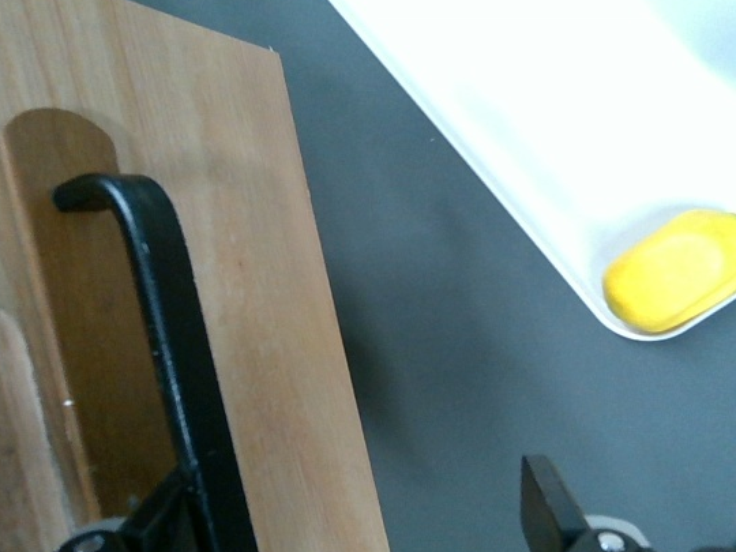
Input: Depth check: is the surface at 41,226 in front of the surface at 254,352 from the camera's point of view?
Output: Yes.
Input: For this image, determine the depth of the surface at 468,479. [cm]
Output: 40.3 cm.
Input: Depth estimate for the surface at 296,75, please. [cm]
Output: 43.4 cm.
